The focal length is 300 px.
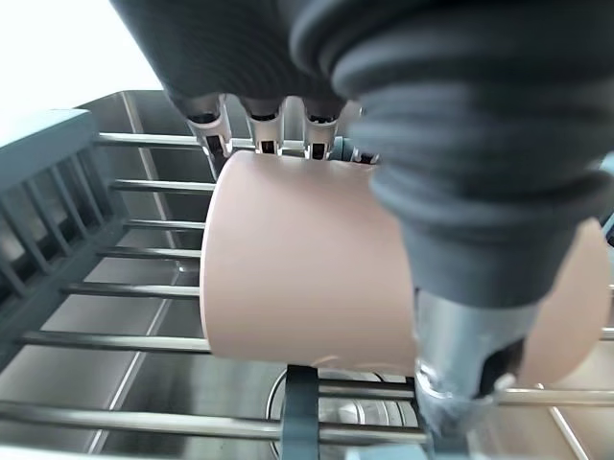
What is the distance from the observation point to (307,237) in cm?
9.4

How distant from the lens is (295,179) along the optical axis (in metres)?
0.11

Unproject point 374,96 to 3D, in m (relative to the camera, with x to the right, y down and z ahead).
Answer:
(0.010, -0.025, 0.050)

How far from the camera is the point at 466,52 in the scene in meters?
0.04

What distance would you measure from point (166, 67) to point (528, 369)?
15.1 cm

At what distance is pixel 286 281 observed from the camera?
0.09 meters

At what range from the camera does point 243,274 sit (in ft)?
0.31

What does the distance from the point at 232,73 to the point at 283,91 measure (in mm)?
14

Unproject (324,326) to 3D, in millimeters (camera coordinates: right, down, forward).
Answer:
(4, 25, 95)

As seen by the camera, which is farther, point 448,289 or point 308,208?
point 308,208

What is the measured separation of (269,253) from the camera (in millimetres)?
93

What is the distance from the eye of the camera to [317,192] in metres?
0.10

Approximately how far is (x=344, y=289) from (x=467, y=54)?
6.6 cm

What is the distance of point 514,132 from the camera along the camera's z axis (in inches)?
1.57

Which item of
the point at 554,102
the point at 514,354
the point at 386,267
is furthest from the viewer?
the point at 386,267

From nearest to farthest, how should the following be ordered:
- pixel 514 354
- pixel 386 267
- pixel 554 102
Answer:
pixel 554 102 → pixel 514 354 → pixel 386 267

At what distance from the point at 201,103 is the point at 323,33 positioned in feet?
0.23

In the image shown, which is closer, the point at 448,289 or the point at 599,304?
the point at 448,289

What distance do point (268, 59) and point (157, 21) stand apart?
0.02 meters

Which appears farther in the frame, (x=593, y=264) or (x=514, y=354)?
(x=593, y=264)

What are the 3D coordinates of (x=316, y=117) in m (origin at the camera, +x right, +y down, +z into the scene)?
(0.001, -0.055, 0.126)

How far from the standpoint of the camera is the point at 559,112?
0.129 ft
